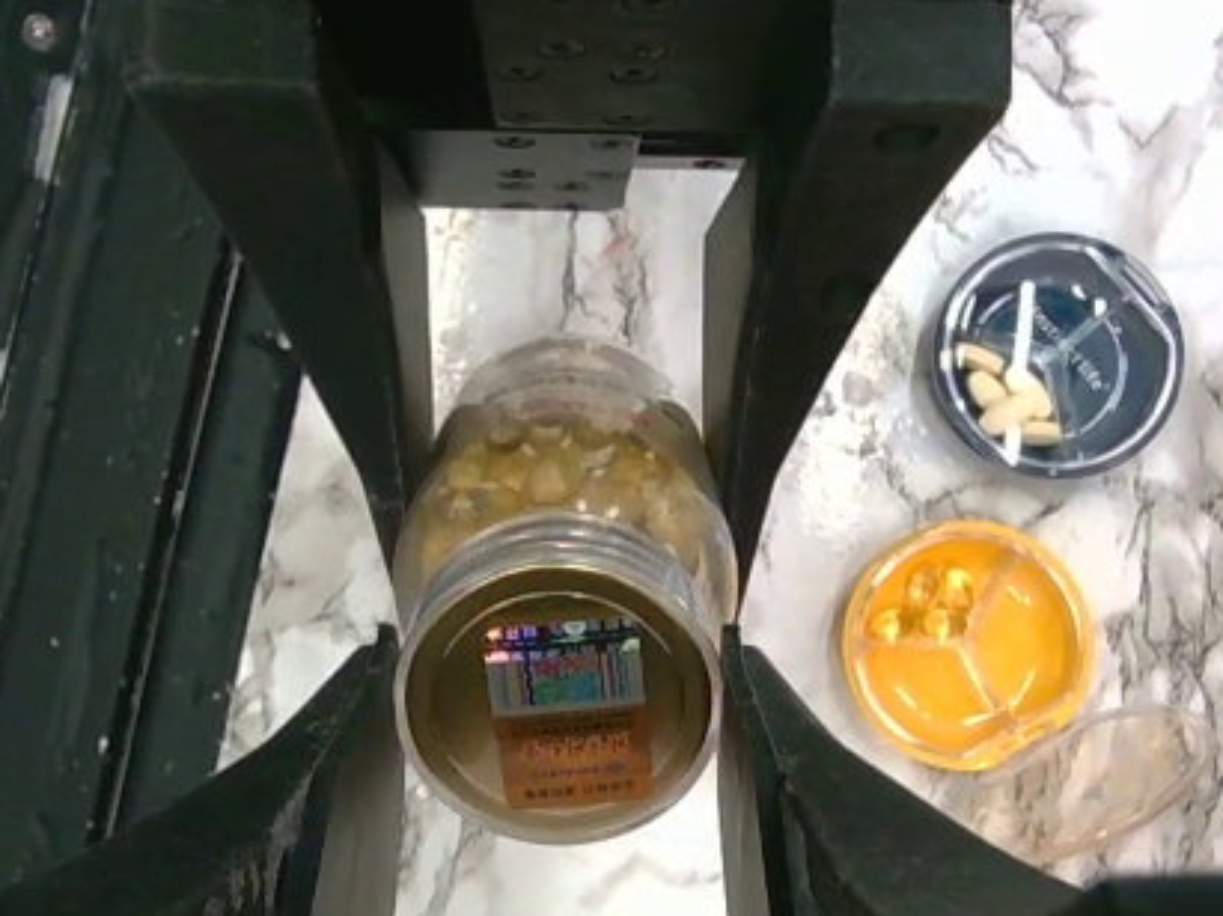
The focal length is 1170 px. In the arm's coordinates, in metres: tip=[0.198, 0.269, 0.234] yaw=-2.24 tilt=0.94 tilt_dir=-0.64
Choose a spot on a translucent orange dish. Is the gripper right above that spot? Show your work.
Translucent orange dish: pixel (968, 634)
Spot straight below the gripper: (567, 675)
Error right in the image ~ 0.107 m
Error up in the image ~ 0.000 m
Image right, in the arm's axes = (cos(yaw), sin(yaw)) = (cos(-2.24), sin(-2.24)) = (-0.620, -0.784)
Image up, in the arm's axes = (-sin(yaw), cos(yaw)) = (0.784, -0.620)
Move = error right * image right + error up * image up = 0.107 * (-0.620, -0.784) + 0.000 * (0.784, -0.620) = (-0.066, -0.084) m
Target = tip + move = (0.198, 0.269) + (-0.066, -0.084) = (0.132, 0.185) m
Length of the move = sqrt((-0.066)**2 + (-0.084)**2) = 0.107 m
Lined up (within 0.02 m)? 0.107 >= 0.02, so no
